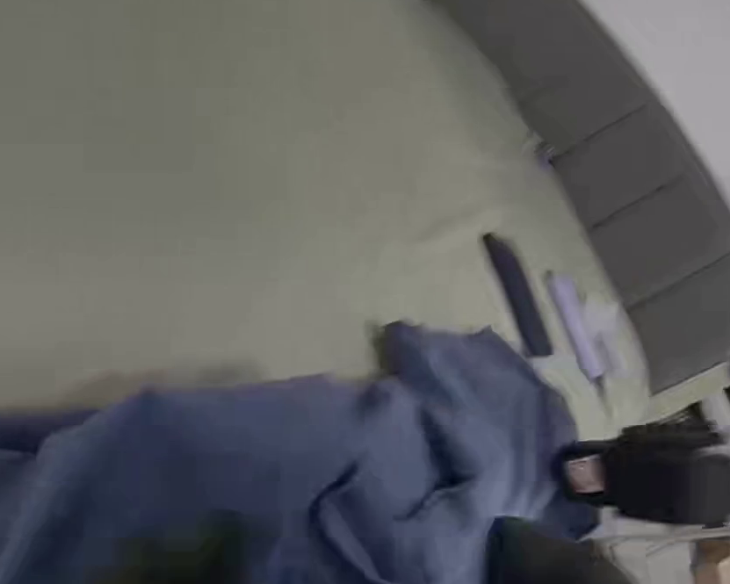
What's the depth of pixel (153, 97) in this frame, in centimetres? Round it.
25cm.

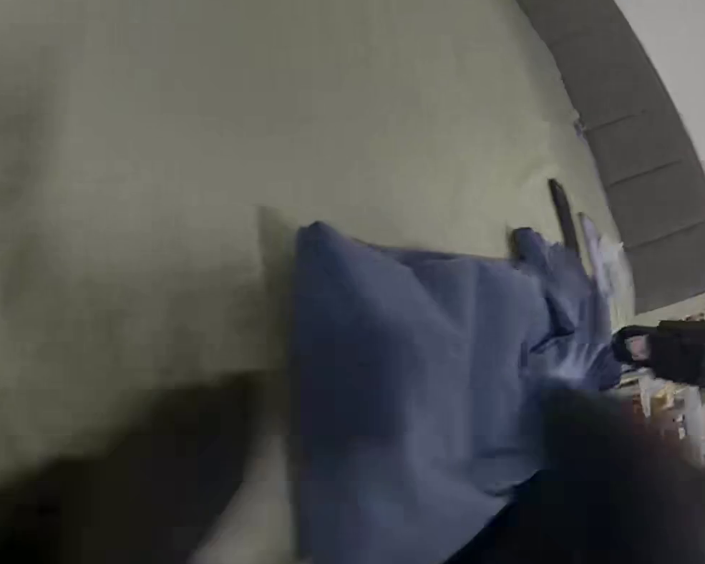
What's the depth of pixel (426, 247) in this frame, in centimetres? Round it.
25cm.

